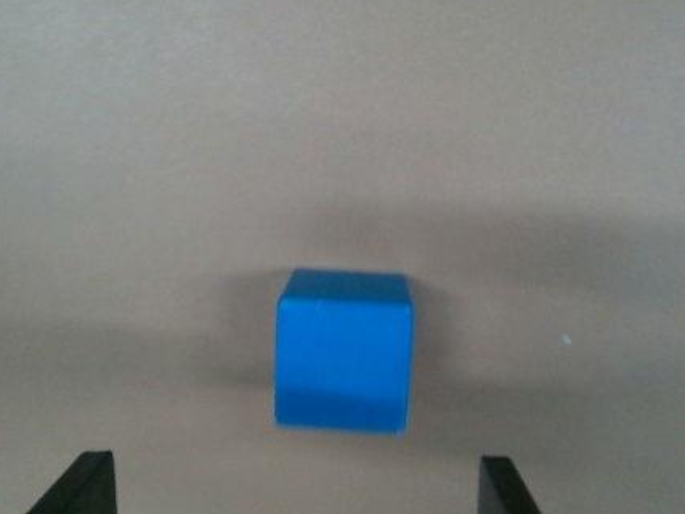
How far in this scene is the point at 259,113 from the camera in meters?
0.252

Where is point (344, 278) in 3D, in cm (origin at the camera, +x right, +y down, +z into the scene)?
(0.1, 0.9, 25.4)

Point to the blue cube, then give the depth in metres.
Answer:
[344,371], 0.225 metres

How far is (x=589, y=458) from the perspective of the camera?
0.280 metres

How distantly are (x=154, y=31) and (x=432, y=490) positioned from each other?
232mm

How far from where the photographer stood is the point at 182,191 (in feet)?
0.852

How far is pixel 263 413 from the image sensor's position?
0.280 meters

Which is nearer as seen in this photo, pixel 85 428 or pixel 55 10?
pixel 55 10

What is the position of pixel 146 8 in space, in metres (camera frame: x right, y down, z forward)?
(-0.078, -0.099, 0.245)

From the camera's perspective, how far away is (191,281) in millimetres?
268

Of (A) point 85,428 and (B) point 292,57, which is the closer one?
(B) point 292,57

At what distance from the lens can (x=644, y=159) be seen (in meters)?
0.252

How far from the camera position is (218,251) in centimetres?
26.5

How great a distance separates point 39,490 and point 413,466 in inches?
6.87

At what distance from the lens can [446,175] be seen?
0.838 ft

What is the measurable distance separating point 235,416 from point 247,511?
1.88 inches

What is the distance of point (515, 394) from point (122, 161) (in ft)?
0.644

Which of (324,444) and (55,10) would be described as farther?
(324,444)
